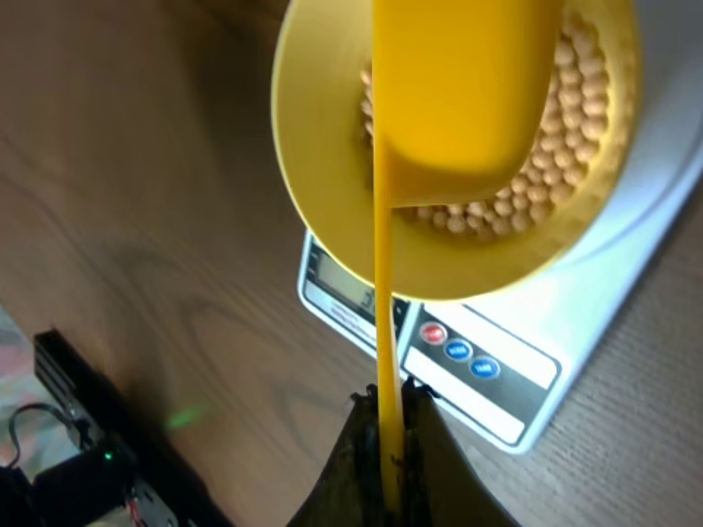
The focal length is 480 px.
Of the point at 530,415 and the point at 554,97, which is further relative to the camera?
the point at 530,415

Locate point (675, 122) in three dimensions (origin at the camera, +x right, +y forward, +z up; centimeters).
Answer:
(9.9, 13.8, 4.3)

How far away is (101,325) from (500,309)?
43.7cm

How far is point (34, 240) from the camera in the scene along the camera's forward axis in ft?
1.841

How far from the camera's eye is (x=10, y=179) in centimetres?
56.8

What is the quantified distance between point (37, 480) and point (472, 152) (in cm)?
50.3

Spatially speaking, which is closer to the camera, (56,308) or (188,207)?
(188,207)

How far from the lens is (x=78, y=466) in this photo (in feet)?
1.478

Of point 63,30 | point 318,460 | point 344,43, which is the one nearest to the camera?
point 344,43

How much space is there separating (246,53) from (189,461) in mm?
352

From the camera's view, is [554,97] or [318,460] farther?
[318,460]

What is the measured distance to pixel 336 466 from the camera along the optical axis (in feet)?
0.224

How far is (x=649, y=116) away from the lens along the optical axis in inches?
5.51

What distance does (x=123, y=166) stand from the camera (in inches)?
16.12

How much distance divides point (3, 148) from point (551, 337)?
0.631 meters

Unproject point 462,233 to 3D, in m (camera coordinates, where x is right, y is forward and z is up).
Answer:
(0.042, 0.176, 0.011)

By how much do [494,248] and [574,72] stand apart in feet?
0.202

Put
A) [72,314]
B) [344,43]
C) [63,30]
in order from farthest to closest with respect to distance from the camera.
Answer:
[72,314]
[63,30]
[344,43]

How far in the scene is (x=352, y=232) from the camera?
17.6 centimetres

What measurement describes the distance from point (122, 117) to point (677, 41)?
0.390 m

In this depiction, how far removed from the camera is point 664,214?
0.508 feet

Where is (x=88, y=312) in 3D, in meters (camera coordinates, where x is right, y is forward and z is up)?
(-0.273, 0.511, -0.051)

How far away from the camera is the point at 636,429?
195 millimetres
